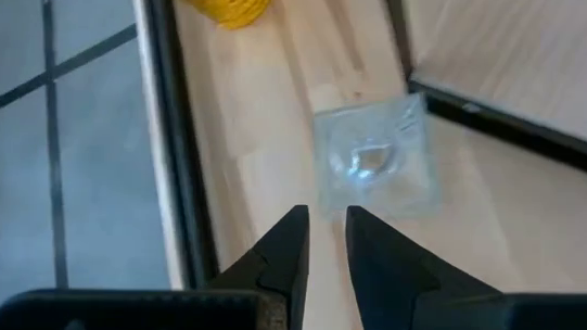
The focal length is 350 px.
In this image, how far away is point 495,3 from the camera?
6.84 inches

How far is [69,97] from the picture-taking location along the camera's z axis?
166.4 cm

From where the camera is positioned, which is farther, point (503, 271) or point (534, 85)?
point (503, 271)

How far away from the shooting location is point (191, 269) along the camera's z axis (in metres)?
0.25

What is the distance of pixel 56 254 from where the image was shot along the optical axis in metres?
1.52

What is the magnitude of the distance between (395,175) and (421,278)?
88mm

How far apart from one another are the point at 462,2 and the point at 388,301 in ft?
0.56

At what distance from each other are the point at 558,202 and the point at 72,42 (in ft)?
6.83

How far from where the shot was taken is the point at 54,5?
6.058 ft

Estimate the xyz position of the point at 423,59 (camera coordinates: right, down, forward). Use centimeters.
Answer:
(6.9, -5.6, 18.3)

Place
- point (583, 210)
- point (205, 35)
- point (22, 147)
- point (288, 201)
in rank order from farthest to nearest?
point (22, 147)
point (205, 35)
point (288, 201)
point (583, 210)

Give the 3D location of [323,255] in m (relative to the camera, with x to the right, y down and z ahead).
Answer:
(0.020, 0.059, 0.231)

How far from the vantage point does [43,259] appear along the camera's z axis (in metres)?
1.54

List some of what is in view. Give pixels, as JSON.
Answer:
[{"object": "clear vase", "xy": [377, 163]}]

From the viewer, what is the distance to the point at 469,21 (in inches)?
6.98

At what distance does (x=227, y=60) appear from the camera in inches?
11.27

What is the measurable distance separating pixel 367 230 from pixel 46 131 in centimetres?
201.1

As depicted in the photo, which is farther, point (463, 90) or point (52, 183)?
point (52, 183)
